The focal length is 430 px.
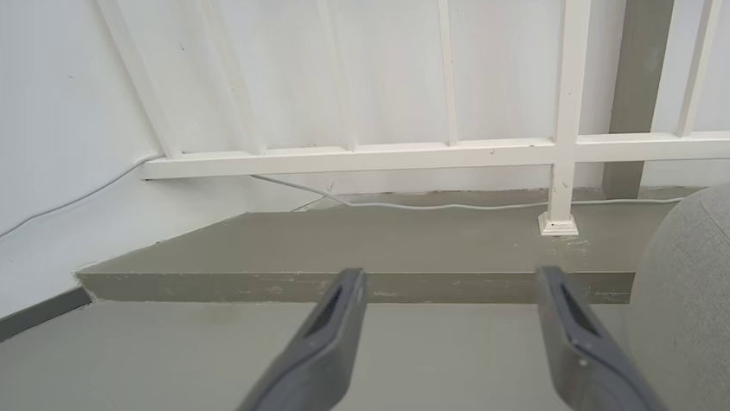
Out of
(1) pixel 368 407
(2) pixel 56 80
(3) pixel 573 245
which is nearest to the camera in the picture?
(1) pixel 368 407

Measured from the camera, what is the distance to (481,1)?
863 mm

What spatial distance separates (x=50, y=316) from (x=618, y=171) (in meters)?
1.262

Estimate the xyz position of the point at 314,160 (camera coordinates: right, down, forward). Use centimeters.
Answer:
(-9.4, -8.3, 84.9)

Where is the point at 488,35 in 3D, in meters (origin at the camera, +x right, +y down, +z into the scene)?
(0.257, -0.353, 0.890)

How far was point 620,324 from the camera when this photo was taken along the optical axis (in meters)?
0.640

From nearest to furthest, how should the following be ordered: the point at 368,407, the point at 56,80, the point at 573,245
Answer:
the point at 368,407 < the point at 573,245 < the point at 56,80

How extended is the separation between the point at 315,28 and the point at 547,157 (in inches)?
22.23

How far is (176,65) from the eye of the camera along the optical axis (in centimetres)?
93.6

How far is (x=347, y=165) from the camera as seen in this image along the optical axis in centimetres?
83.3

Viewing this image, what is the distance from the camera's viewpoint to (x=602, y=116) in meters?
0.921

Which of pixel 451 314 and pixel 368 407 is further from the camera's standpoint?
pixel 451 314

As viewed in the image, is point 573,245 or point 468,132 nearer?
point 573,245

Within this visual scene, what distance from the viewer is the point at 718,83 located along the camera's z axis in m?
0.730

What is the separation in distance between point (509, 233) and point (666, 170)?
0.414 meters

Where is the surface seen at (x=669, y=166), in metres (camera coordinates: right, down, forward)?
(0.677, -0.092, 0.865)

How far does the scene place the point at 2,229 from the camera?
2.908 feet

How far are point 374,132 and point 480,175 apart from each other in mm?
277

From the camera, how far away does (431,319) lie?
0.741m

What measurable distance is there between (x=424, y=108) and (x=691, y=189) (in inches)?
25.04

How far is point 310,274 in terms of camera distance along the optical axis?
82.0 centimetres

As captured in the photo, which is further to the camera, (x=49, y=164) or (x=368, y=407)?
(x=49, y=164)

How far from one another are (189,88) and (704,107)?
1.043 meters
